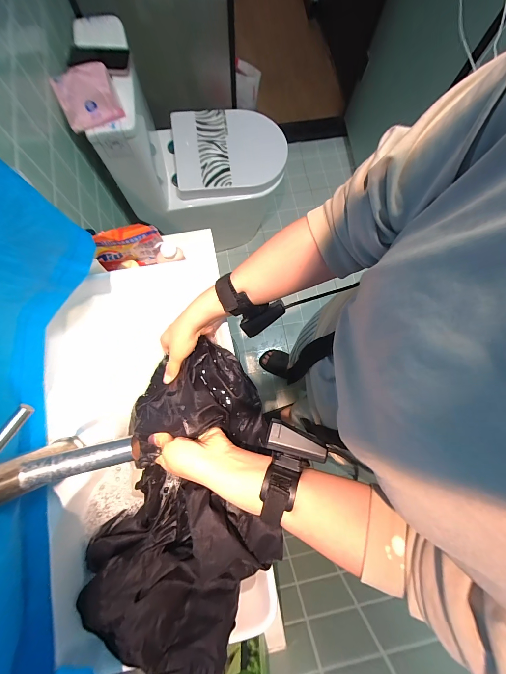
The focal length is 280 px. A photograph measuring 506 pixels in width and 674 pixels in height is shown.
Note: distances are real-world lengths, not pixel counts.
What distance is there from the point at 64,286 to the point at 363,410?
400mm

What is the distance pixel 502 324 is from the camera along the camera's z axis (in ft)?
0.512

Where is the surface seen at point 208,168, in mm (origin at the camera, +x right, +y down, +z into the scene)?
(-163, -617, 1031)

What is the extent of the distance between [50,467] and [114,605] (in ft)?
0.778

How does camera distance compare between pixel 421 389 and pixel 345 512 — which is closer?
pixel 421 389

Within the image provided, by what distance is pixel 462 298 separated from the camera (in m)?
0.170

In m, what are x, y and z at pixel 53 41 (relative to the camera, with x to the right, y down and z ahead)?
(-0.541, -0.805, 0.767)

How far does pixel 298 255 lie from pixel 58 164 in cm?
67.1

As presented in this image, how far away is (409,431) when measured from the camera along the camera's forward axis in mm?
190

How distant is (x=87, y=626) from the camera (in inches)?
15.19

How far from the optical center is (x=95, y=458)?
296mm

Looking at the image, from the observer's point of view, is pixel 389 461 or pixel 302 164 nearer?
pixel 389 461

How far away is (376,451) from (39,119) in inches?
37.51

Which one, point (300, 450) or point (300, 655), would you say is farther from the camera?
point (300, 655)

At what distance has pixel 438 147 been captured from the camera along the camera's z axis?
196 mm

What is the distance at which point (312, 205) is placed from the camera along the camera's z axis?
1.511 m

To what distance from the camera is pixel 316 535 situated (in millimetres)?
271

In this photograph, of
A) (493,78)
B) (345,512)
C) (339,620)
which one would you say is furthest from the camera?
(339,620)

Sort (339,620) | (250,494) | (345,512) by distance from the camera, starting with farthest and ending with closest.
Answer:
(339,620), (250,494), (345,512)

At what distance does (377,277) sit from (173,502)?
1.416 feet

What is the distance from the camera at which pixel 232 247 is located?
1.434 meters

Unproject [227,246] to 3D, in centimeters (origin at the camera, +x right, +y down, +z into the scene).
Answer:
(-12.9, -45.4, 141.2)

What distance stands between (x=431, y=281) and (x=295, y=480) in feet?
0.759
